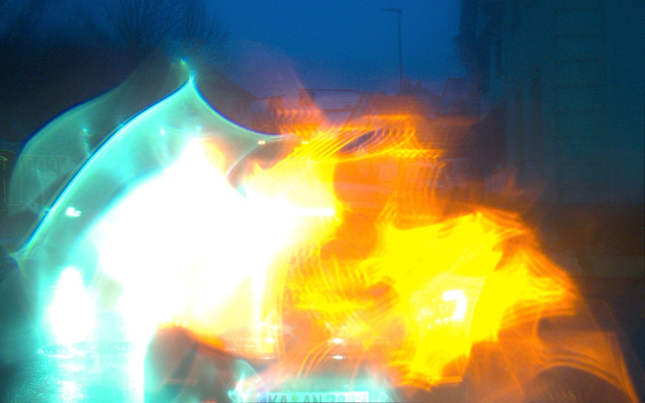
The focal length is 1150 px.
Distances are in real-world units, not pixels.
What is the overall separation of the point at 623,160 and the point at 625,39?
5.79 ft

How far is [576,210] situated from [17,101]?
1656cm

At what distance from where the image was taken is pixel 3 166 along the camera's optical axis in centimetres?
3952

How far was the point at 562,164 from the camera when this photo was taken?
1807cm

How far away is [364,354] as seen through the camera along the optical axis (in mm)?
5187

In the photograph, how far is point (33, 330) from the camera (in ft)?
38.3

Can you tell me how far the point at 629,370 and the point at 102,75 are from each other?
3065 cm

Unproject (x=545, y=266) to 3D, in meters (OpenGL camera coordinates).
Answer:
(3.29, -1.01, -16.88)

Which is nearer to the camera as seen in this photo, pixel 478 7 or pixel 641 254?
pixel 641 254

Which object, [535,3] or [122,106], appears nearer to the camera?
[535,3]

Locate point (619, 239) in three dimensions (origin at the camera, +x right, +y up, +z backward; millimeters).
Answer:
(3890, -549, -14962)

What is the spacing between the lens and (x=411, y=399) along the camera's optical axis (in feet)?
17.0

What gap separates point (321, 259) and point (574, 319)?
6.91m

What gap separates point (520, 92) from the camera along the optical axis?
23404 millimetres

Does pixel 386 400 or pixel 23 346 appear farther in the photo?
pixel 23 346

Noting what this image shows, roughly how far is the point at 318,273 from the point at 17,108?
24.6 metres

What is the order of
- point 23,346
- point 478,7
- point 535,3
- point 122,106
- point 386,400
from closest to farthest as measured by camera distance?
point 386,400 < point 23,346 < point 535,3 < point 478,7 < point 122,106

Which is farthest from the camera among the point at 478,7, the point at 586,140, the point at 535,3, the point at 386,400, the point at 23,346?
the point at 478,7

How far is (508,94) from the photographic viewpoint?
91.1ft

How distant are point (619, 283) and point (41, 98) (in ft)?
63.8

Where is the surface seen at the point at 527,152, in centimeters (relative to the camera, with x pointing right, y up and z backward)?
(409, 89, -2270)

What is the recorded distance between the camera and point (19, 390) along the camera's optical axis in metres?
8.26

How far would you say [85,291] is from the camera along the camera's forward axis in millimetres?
22159
